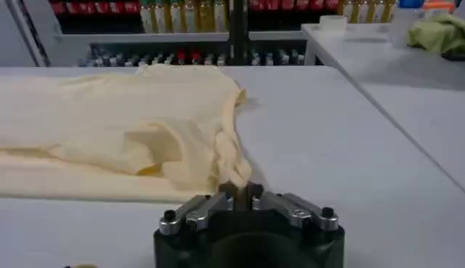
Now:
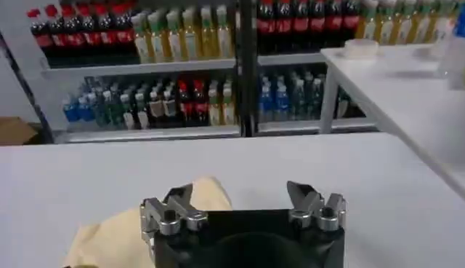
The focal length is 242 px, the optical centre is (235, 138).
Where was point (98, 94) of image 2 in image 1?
[105, 60]
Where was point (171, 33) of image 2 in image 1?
[173, 6]
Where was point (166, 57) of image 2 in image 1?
[167, 28]
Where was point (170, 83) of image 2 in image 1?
[170, 54]
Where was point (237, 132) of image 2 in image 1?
hidden
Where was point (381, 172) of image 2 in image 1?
[315, 82]
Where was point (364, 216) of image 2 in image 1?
[294, 97]
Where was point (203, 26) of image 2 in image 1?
[201, 1]
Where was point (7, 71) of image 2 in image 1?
[17, 41]
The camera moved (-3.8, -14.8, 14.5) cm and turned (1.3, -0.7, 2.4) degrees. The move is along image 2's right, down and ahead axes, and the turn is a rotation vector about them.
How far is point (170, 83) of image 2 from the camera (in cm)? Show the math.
Same point in image 1: (170, 54)
Lens distortion: small
Without the rotation = (170, 54) rotated by (-1.3, 0.7, -2.4) degrees = (170, 63)
Shift in y = 63 - 83 = -20 px
Pixels from centre = 63 - 138 = -75 px
Depth = (focal length · move down - pixels from centre · move ahead) / shift = (242 · (-14.8) - (-75) · 14.5) / (-20) = (-3581.6 - (-1087.5)) / (-20) = -2494.1 / (-20) = 124.7 cm
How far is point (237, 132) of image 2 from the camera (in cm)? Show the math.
Same point in image 1: hidden, so can't triangulate
Depth ≈ 119.4 cm
